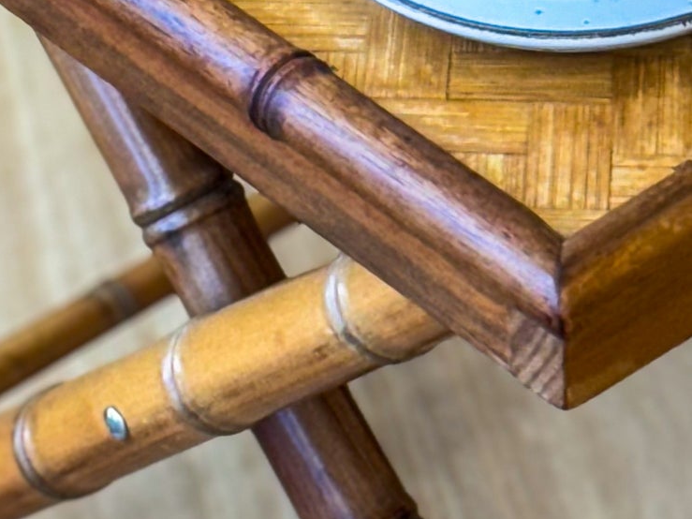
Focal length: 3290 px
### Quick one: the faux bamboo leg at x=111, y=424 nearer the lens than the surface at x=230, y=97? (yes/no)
No

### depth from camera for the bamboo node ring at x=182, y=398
About 92.3 centimeters

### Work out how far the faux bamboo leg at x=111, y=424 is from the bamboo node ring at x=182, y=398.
About 3.8 centimeters

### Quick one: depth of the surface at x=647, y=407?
About 121.5 centimeters

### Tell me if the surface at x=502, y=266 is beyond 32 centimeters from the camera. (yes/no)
Yes

